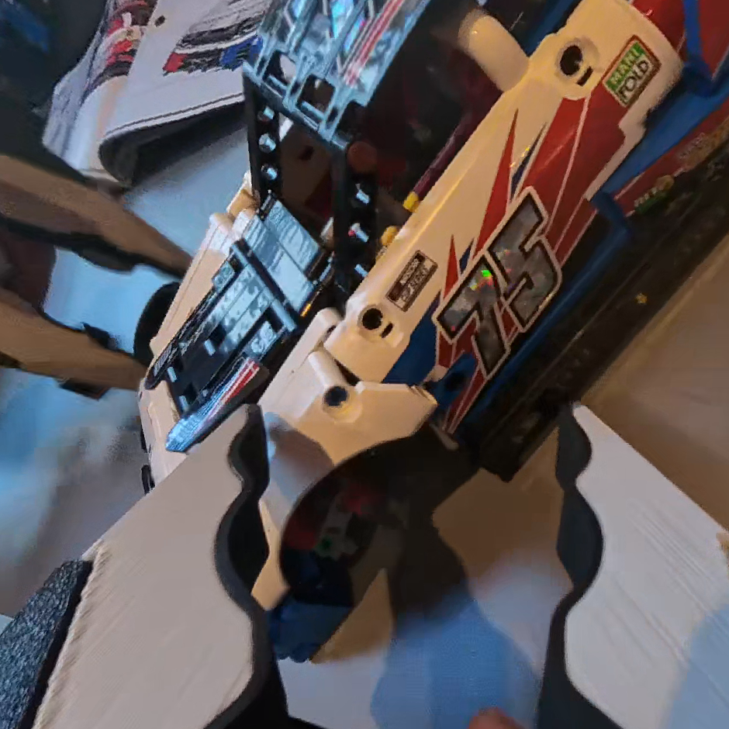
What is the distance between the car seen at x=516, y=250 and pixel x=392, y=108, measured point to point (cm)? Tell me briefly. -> 3.8 cm or so.
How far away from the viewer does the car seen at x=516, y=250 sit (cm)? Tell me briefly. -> 14.0 cm or so.
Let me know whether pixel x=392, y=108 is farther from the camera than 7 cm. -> Yes.
